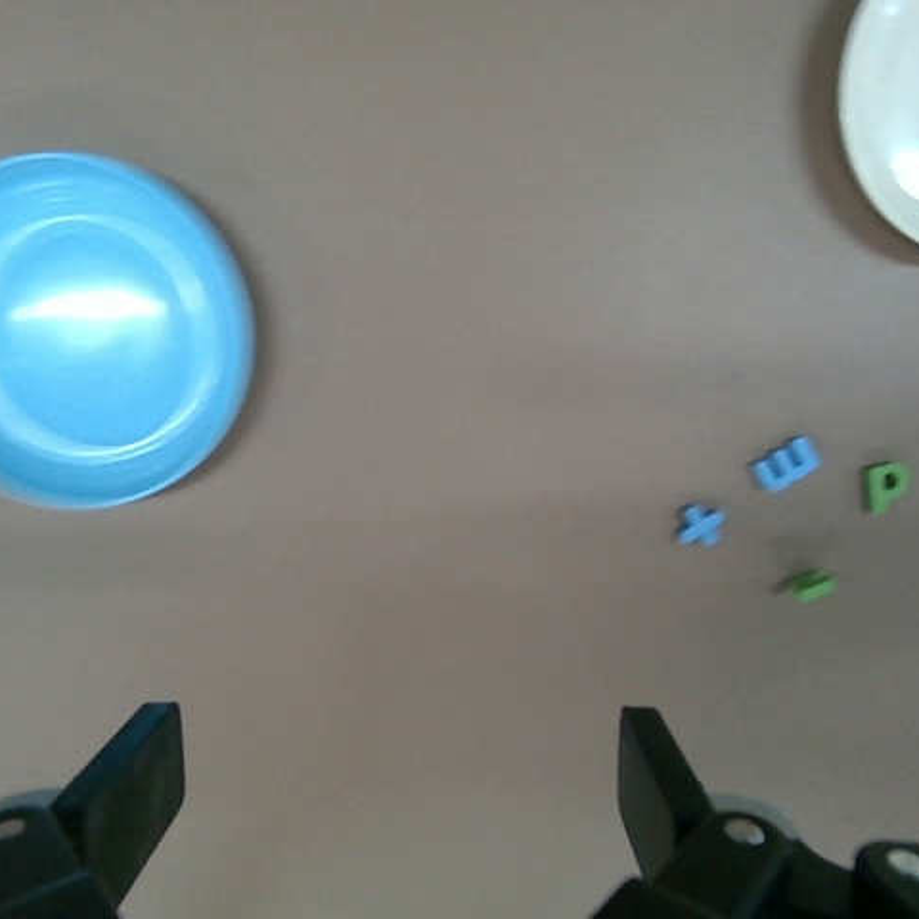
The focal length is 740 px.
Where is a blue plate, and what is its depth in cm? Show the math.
Location: (67, 316)
Edge pixels: (67, 154), (67, 506)
Size in the image = 506 - 154 = 352 px
Physical size ≈ 19.9 cm
Distance = focal length · physical size / size in the image = 740 · 19.9 / 352 = 41.8 cm
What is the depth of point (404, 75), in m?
0.424
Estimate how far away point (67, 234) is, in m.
0.426
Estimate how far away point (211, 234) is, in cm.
43.4
